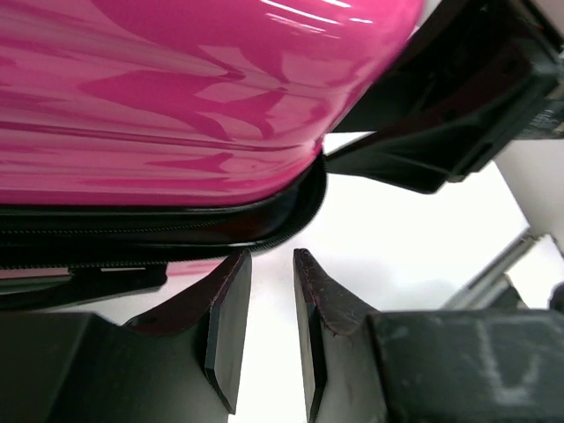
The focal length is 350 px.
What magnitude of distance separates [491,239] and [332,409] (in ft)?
1.835

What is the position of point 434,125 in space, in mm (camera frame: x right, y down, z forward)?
(81, -49, 185)

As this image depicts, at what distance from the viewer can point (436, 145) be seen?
20.8 centimetres

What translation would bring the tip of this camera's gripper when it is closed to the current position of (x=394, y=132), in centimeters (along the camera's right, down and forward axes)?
(7.0, -6.5, 5.0)

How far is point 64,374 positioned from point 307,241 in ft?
1.044

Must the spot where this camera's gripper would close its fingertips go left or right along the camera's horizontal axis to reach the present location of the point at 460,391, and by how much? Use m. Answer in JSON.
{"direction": "right", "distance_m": 0.021}

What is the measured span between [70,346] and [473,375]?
38 mm

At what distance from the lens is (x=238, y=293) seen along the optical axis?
116 mm

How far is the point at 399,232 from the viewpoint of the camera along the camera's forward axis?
42.3 centimetres

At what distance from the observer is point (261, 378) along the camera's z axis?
27.6 cm

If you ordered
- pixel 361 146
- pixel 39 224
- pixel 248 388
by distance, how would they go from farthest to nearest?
pixel 248 388 > pixel 361 146 > pixel 39 224

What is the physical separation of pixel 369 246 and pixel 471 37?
0.780ft

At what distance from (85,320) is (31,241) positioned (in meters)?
0.129

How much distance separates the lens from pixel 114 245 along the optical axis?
0.152 metres

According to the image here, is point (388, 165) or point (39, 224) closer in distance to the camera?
point (39, 224)

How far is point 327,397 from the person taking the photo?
6.4 cm

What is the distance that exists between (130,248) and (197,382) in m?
0.107

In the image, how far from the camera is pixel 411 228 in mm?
438

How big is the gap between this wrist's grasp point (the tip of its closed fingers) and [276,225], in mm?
48

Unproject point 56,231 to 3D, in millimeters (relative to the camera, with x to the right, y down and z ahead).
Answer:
(-93, 6, 140)

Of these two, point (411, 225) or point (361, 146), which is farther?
point (411, 225)

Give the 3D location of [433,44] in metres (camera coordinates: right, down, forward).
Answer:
(0.087, -0.101, 0.200)

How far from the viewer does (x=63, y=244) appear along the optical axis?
0.467 ft

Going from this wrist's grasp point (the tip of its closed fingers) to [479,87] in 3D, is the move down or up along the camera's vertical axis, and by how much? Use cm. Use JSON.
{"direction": "up", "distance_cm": 8.1}

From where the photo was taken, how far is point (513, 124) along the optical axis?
18.3 cm

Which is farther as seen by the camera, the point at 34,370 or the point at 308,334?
the point at 308,334

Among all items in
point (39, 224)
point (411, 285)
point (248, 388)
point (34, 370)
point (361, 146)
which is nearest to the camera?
point (34, 370)
